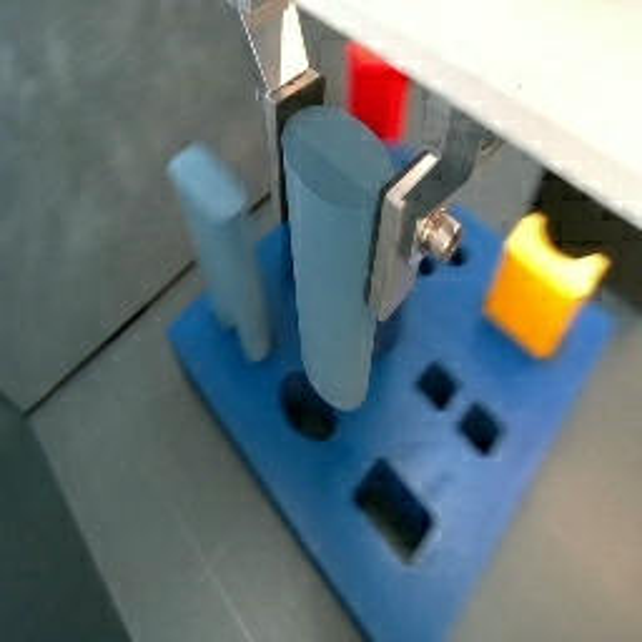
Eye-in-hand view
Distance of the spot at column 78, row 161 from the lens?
0.327 m
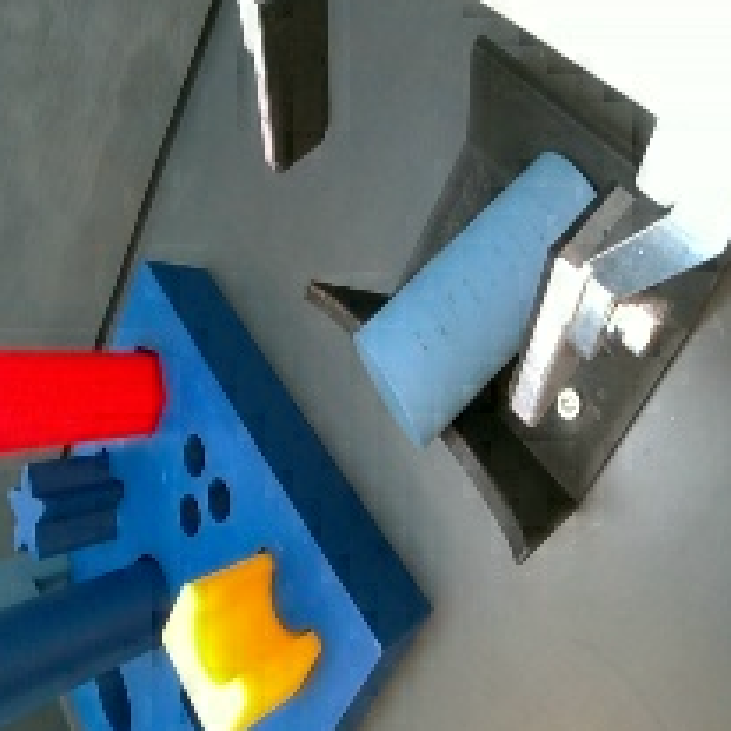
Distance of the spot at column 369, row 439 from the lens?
0.310 m
